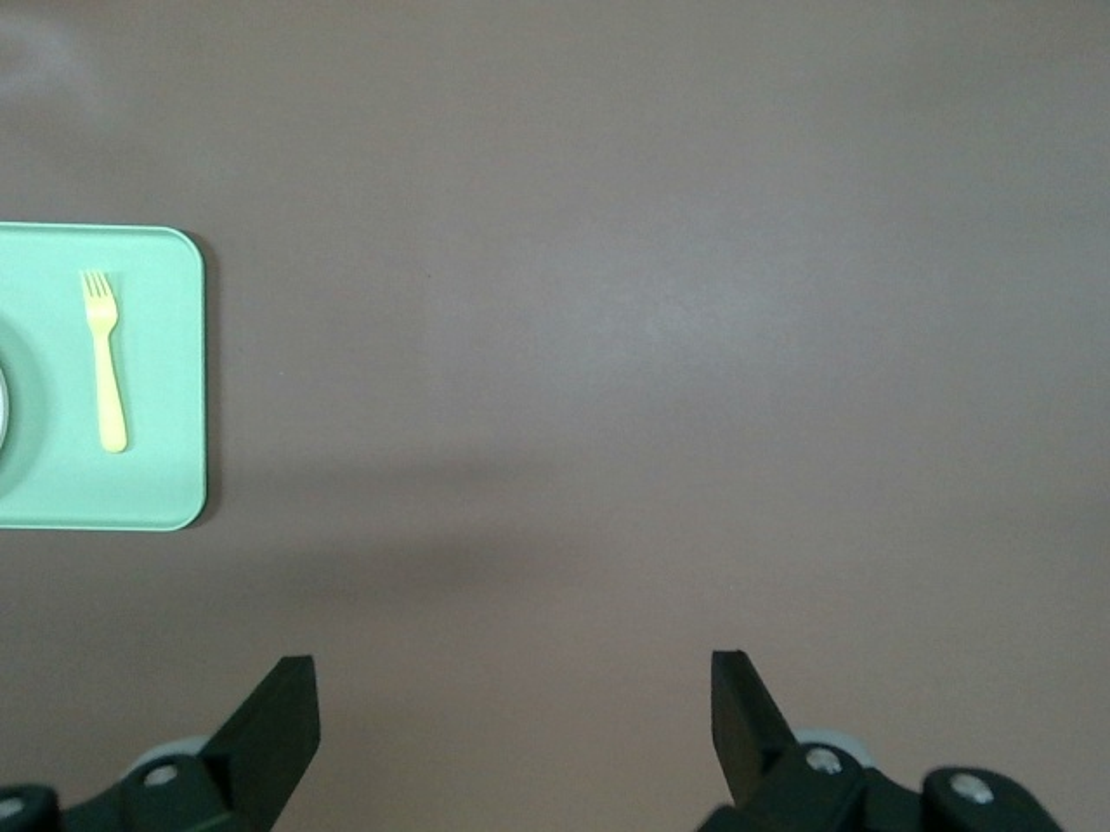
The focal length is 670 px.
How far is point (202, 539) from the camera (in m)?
0.604
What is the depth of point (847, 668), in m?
0.615
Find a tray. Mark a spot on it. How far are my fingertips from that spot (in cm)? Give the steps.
Where the fingertips would meet: at (515, 663), depth ≈ 16.4 cm
Tray: at (59, 481), depth ≈ 59.6 cm
Forward = object depth − fingertip depth = 59.6 − 16.4 = 43.2 cm
Right of the fingertips ≈ -43.7 cm
Down from the fingertips ≈ -0.4 cm
Straight-line distance = √(forward² + right² + down²) = √(43.2² + (-43.7)² + (-0.4)²) = 61.4 cm
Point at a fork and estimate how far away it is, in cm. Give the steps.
Position in the image: (101, 312)
Edges: (96, 271), (117, 450)
Apparent size = √((117 − 96)² + (450 − 271)²) = 180 px
Physical size ≈ 15.8 cm
Depth = focal length × physical size / apparent size = 670 × 15.8 / 180 = 58.8 cm
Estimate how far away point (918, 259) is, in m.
0.589
